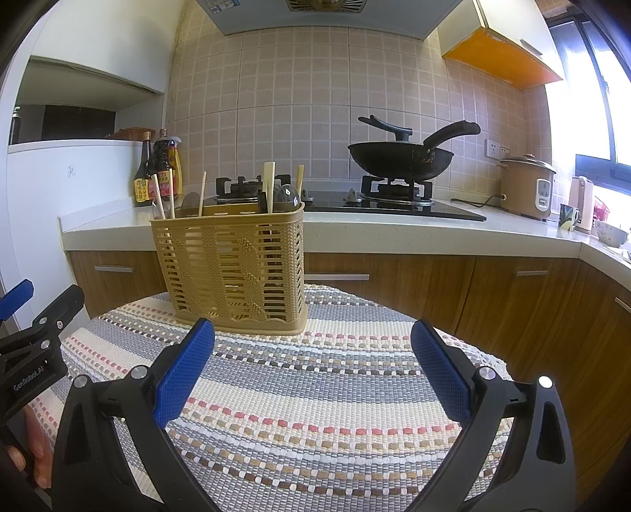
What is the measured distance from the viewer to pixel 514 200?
0.697 m

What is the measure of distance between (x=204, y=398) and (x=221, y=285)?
0.411 feet

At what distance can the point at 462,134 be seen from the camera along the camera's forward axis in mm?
335

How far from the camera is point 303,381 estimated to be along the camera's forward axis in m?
0.210

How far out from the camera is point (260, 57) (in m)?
0.723

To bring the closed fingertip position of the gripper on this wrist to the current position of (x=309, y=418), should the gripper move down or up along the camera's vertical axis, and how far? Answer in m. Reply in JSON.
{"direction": "down", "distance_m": 0.098}

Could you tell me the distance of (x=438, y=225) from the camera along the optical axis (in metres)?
0.365

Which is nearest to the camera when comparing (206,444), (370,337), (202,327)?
(202,327)

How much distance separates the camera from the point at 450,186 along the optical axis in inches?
35.15

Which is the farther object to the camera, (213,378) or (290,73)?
(290,73)

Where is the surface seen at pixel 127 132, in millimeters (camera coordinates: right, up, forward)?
(-704, 468, 620)

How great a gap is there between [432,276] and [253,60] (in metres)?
1.014

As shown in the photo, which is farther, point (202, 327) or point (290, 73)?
point (290, 73)

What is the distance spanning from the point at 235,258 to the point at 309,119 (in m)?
0.788

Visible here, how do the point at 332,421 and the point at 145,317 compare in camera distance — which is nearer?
the point at 332,421

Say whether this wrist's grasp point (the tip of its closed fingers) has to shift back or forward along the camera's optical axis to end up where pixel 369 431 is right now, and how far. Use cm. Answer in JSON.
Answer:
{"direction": "forward", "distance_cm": 2.5}

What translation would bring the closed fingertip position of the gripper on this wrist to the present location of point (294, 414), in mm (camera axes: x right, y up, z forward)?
(-18, -97, 44)

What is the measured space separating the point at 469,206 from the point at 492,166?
359 mm

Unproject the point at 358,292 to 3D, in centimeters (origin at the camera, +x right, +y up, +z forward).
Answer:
(7.5, -6.2, 41.6)

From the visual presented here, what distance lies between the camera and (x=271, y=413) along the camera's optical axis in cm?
17.4

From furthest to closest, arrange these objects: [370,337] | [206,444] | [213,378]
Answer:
[370,337]
[213,378]
[206,444]

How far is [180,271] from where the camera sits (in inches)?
10.17

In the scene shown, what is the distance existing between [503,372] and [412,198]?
48.1 cm

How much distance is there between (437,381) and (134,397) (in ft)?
0.345

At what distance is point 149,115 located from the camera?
757 millimetres

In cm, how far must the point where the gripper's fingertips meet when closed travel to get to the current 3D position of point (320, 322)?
17.6

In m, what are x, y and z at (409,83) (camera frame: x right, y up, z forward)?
(0.386, 0.707, 0.751)
